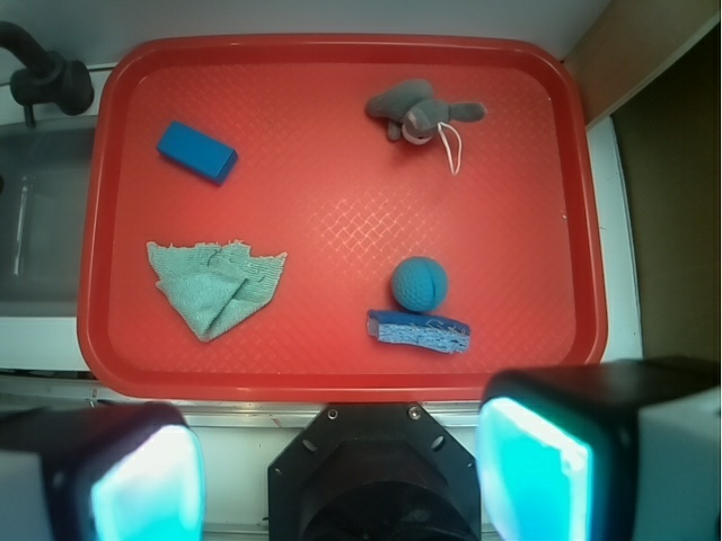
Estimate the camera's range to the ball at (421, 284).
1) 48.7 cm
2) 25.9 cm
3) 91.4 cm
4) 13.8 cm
2) 25.9 cm
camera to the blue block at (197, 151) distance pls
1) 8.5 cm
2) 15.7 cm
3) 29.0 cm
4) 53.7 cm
3) 29.0 cm
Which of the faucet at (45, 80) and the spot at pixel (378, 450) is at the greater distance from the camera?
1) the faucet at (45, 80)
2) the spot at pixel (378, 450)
1) the faucet at (45, 80)
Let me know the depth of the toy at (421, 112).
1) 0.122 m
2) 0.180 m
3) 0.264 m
3) 0.264 m
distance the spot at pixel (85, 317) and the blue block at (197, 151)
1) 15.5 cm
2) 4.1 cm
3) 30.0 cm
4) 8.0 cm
1) 15.5 cm
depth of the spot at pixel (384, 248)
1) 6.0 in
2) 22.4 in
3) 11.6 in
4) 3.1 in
3) 11.6 in
